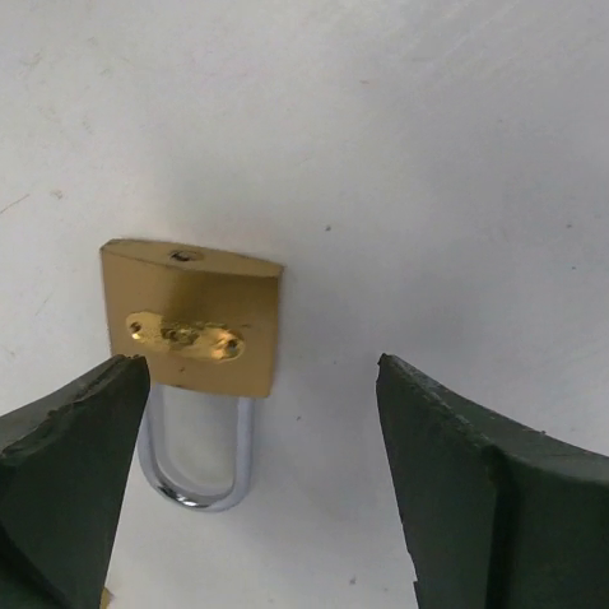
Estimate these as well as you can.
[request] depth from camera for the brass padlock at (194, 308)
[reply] Estimated at 15 cm.
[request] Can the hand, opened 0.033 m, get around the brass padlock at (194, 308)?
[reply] no
